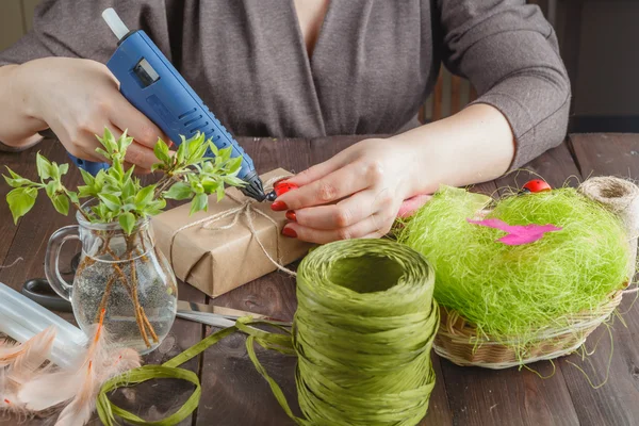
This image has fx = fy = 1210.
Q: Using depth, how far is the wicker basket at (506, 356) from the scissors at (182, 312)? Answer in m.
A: 0.244 m.
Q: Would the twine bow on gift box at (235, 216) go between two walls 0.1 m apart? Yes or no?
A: Yes.
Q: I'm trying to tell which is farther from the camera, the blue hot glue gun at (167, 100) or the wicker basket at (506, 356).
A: The blue hot glue gun.
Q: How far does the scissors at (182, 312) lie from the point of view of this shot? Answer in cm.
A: 91.1 cm.
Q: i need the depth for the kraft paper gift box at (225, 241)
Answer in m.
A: 0.942 m.
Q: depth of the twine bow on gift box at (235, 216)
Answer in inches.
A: 38.2 in.
